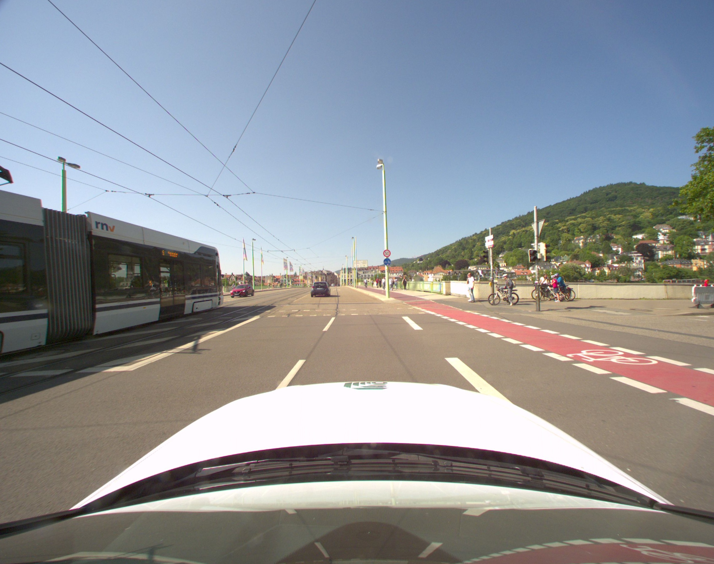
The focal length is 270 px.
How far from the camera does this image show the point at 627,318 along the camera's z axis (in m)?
10.0

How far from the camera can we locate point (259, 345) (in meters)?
6.35

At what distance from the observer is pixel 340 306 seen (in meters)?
15.3

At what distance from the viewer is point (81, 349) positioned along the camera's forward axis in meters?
6.45

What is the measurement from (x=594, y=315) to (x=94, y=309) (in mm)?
17309

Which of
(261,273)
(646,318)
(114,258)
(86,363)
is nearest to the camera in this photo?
(86,363)

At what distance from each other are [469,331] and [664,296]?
67.7 ft

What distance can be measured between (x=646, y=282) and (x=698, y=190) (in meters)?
15.5

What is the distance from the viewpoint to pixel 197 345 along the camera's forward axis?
6456mm

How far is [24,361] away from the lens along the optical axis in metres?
5.42

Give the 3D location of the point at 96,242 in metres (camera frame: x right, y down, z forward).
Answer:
(-7.74, -1.10, 7.78)

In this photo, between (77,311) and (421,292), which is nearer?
(77,311)

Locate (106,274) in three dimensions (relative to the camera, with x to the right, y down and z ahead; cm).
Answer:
(-757, -16, 791)

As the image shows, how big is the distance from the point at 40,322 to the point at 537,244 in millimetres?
16918

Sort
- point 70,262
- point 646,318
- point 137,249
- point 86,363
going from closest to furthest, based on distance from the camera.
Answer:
point 86,363 → point 70,262 → point 137,249 → point 646,318

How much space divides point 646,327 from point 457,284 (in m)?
11.8

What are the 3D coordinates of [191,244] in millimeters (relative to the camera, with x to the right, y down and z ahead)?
(-8163, -1698, 12807)

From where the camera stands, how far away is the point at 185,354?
575cm

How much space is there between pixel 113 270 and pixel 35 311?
2.24 metres

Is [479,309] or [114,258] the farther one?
[479,309]

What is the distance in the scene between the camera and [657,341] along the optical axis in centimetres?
642

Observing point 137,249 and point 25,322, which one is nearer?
point 25,322

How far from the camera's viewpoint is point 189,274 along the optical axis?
12.5m
